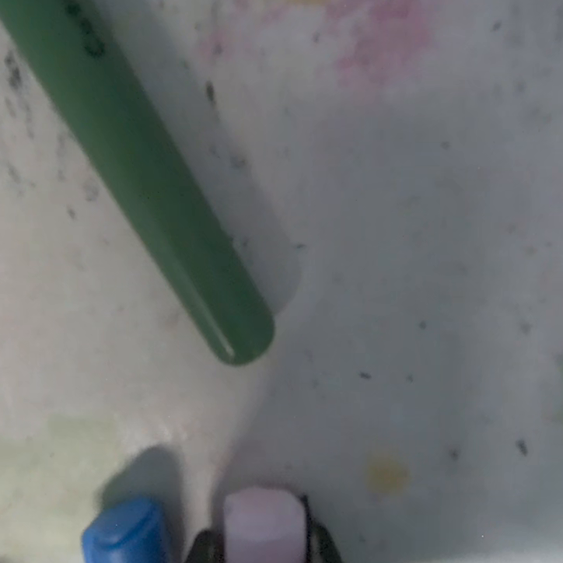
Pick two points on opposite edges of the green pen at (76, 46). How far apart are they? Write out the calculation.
True span ≈ 1.0 cm
Opposite edges: (34, 73), (106, 28)
Span in the image = √((106 − 34)² + (73 − 28)²) = 85 px
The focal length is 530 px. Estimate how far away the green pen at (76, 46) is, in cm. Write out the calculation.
Depth = focal length × true span / span in the image = 530 × 1.0 / 85 = 6.2 cm
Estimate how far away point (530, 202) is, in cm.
7.1
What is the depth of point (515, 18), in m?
0.06
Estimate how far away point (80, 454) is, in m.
0.10
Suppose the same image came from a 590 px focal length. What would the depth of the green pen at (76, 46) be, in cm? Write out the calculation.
Depth = focal length × true span / span in the image = 590 × 1.0 / 85 = 6.9 cm
